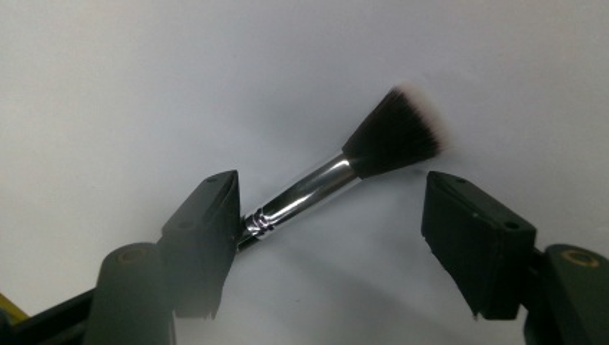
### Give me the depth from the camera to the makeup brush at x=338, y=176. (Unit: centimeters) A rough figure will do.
10

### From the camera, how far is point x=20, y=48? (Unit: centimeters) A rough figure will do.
15

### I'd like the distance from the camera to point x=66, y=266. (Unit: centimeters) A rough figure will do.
16

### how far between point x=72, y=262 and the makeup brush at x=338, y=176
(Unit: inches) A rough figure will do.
6

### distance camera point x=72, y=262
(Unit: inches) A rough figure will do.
6

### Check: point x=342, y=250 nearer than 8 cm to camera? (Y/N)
N

